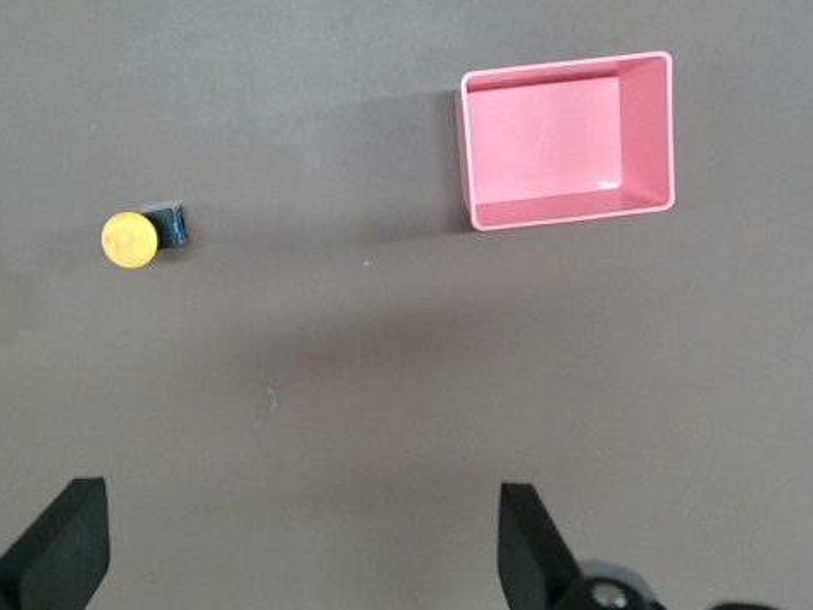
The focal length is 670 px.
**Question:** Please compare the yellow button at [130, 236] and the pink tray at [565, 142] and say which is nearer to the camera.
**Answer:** Looks like the yellow button.

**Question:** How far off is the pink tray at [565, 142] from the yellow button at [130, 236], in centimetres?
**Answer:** Best guess: 34 centimetres.

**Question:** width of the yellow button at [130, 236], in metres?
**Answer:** My estimate is 0.04 metres.

